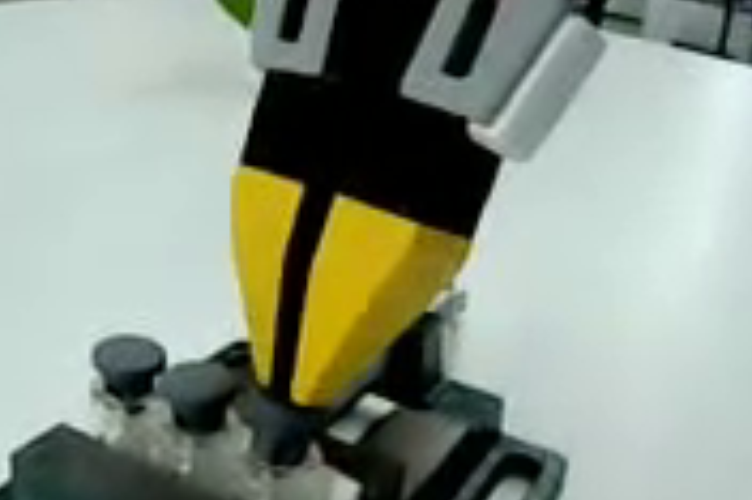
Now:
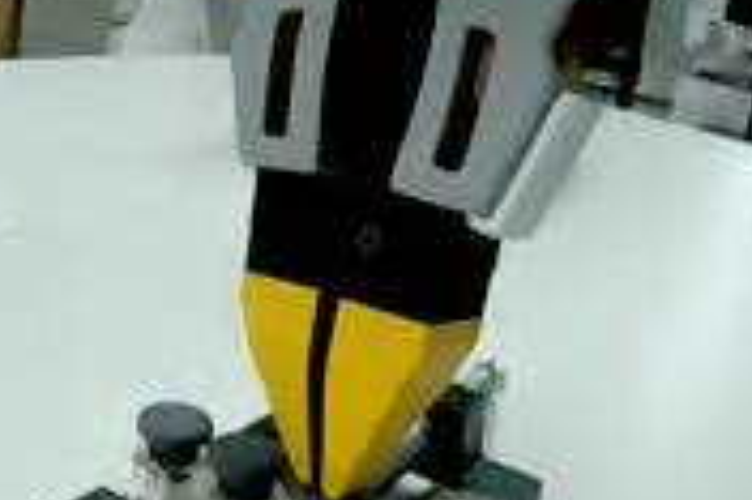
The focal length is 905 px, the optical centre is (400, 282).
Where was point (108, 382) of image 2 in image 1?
[71, 317]
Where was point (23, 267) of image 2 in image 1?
out of view
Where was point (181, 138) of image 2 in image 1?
[150, 72]
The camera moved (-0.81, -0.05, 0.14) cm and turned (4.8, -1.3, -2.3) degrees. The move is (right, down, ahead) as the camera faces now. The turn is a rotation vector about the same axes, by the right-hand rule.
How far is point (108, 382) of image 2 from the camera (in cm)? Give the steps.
Match in image 1: (71, 317)
Lens distortion: too large to triangulate
Depth by eye ≈ 35.7 cm
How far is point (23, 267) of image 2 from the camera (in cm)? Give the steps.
Match in image 1: out of view, so can't triangulate
Depth by eye ≈ 46.1 cm
